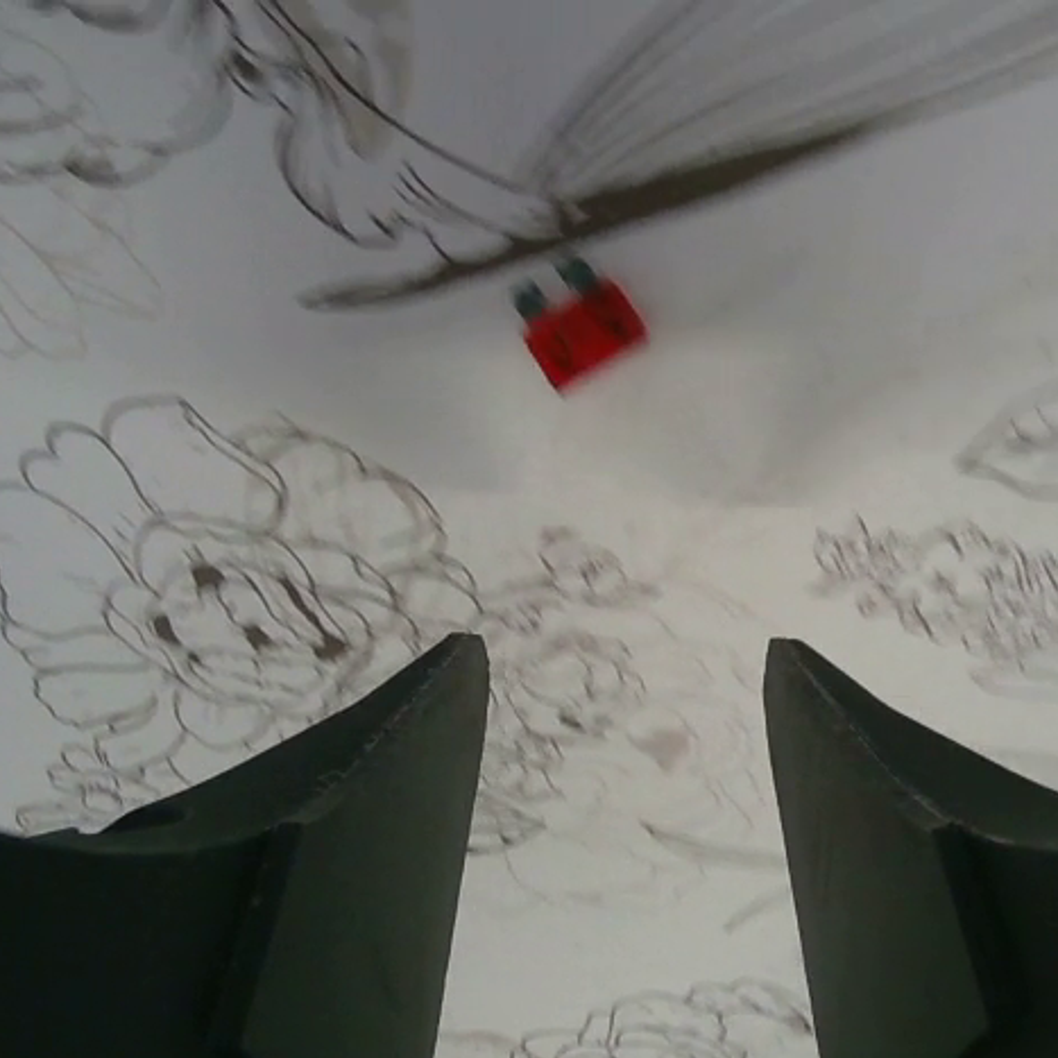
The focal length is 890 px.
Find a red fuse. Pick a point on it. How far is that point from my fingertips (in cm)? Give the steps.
Where the fingertips would meet: pixel (595, 653), depth ≈ 15.0 cm
Red fuse: pixel (574, 338), depth ≈ 14.8 cm
Ahead = object depth − fingertip depth = 14.8 − 15.0 = -0.2 cm
Right of the fingertips ≈ -0.4 cm
Down from the fingertips ≈ -5.3 cm
Total distance = √(ahead² + right² + down²) = √((-0.2)² + (-0.4)² + (-5.3)²) = 5.3 cm
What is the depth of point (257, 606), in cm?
18.5
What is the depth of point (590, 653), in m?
0.189
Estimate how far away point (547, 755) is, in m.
0.206
